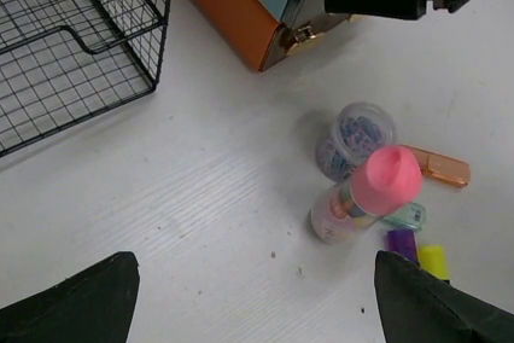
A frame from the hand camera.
Answer: to be horizontally centred in the photo, the orange highlighter at pixel (441, 167) moves left.
Horizontally, the gripper falls on this side of the pink-capped bottle at pixel (386, 181) in the photo: left
toward the pink-capped bottle at pixel (386, 181), the camera-relative depth direction for the orange highlighter at pixel (441, 167): closer
